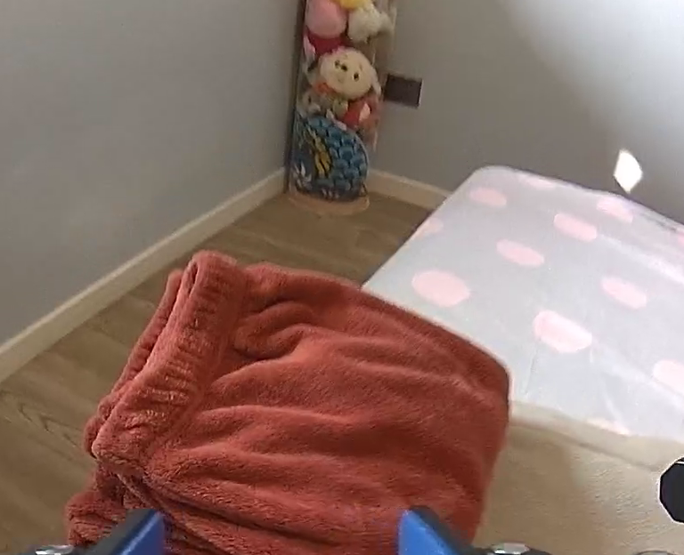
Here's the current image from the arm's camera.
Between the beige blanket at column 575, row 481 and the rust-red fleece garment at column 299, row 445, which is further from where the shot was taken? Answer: the beige blanket
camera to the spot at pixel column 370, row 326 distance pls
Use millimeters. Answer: roughly 405 mm
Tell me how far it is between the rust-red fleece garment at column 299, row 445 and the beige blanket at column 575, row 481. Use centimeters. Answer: roughly 20.9 cm
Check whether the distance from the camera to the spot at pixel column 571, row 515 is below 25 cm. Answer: no
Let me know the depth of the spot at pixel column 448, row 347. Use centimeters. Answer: roughly 42.5 cm
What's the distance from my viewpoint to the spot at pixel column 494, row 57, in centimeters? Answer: roughly 187.6 cm
